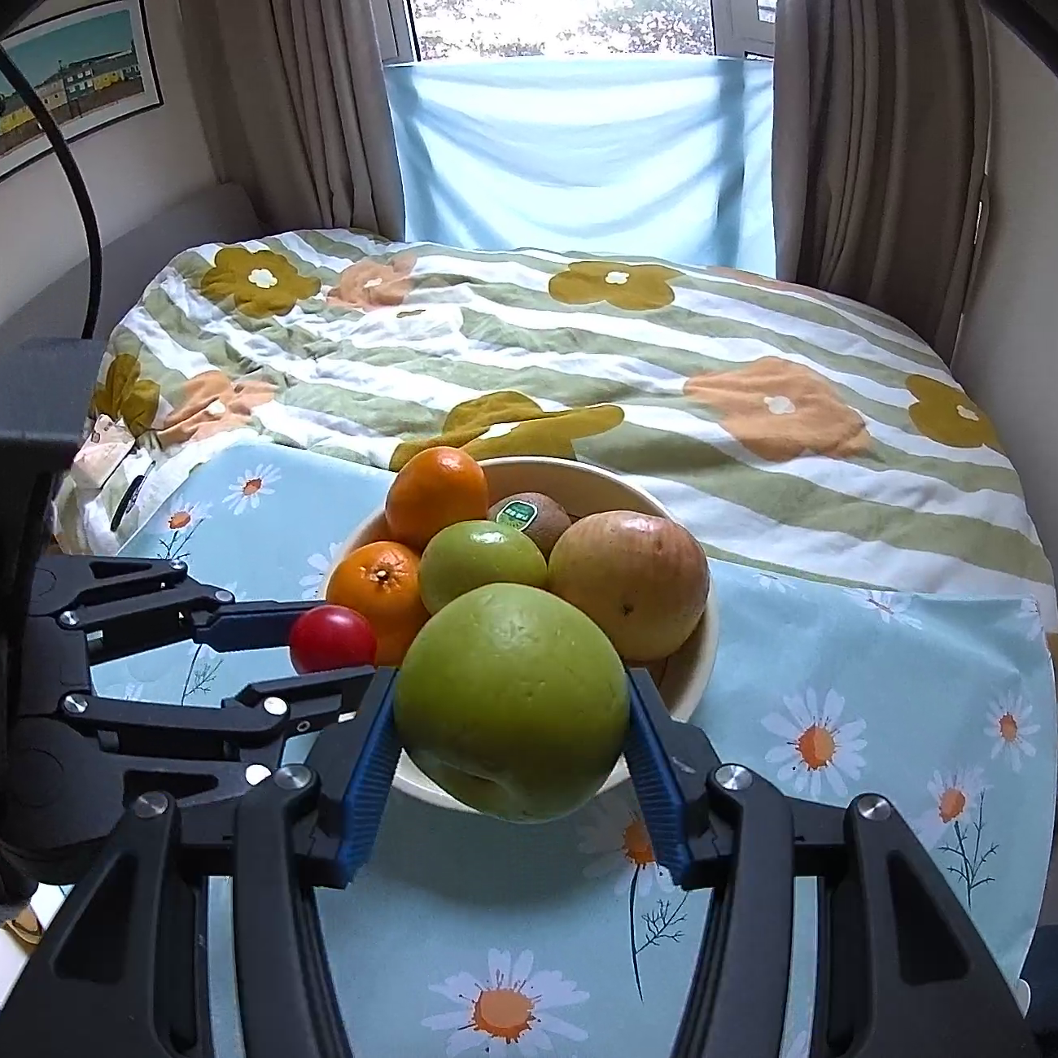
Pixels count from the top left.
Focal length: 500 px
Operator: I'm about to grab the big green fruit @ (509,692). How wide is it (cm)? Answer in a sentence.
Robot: The width across the big green fruit @ (509,692) works out to 4.8 cm.
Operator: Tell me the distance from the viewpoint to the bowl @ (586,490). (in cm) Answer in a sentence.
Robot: Looking through the camera, the bowl @ (586,490) is about 28.3 cm away.
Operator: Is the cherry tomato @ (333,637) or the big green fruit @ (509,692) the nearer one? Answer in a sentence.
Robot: Depth-wise, of the cherry tomato @ (333,637) and the big green fruit @ (509,692), the nearer is the big green fruit.
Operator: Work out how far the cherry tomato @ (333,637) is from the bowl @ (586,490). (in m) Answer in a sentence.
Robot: The segment joining the cherry tomato @ (333,637) and the bowl @ (586,490) has a length of 0.170 m.
